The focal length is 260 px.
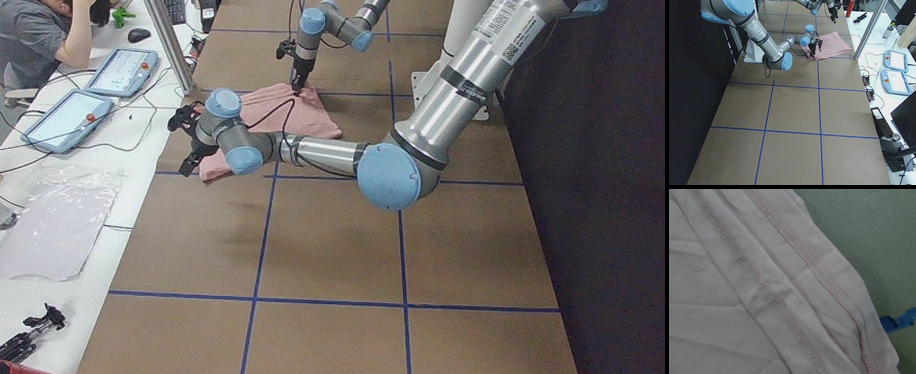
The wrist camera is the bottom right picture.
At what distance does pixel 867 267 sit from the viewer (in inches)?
6.60

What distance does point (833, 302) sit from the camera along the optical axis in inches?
6.34

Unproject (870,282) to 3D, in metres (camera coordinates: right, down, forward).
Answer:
(0.050, 0.001, 0.166)

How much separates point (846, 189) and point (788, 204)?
42mm

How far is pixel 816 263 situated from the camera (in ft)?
0.553

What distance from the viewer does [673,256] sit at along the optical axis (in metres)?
0.185

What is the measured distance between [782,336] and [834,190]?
0.342ft

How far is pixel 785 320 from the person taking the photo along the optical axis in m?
0.165

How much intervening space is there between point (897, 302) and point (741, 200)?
12.6cm

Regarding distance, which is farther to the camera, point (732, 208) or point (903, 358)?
point (732, 208)

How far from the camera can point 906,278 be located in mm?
163

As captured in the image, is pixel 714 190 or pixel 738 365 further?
pixel 714 190

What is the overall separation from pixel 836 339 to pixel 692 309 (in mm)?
95

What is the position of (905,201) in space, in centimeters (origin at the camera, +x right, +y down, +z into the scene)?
(7.6, -5.4, 17.1)

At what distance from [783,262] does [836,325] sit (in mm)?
53

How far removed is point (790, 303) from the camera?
166mm

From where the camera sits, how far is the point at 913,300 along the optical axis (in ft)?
0.527

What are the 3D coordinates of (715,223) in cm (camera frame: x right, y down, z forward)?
(-5.4, -4.1, 18.5)

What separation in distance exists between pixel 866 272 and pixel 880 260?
0.041 ft

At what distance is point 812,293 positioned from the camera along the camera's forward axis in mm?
165
